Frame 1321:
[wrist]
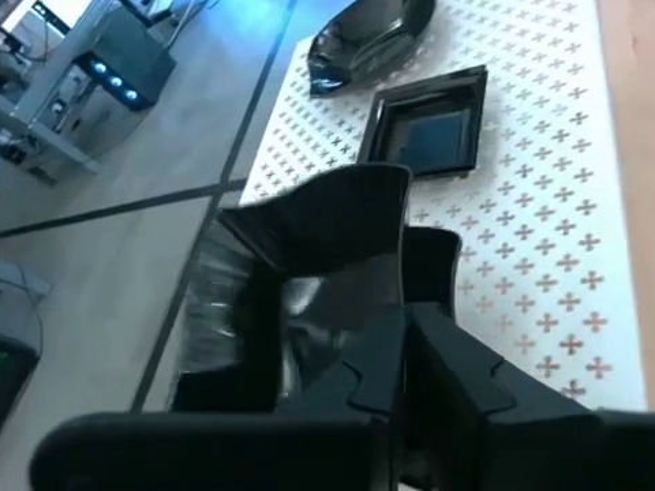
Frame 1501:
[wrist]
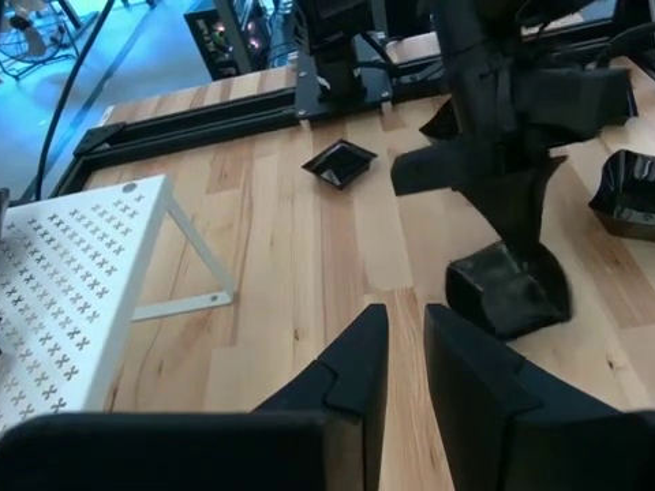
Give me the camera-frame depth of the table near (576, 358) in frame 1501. It's 292 millimetres away.
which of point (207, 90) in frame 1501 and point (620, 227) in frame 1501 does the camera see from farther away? I think point (207, 90) in frame 1501.
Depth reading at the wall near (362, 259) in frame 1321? Roughly 141 millimetres from the viewpoint.
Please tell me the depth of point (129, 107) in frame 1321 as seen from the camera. The depth is 3345 millimetres.
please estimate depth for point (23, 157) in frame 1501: It's 2693 millimetres away.
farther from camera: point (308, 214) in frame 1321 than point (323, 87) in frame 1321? no
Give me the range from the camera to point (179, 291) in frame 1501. It's 436 millimetres away.
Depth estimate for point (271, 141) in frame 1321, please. Depth: 313 millimetres.
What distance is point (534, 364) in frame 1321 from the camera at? It's about 147 millimetres away.
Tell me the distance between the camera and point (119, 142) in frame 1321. Its depth is about 3220 millimetres.
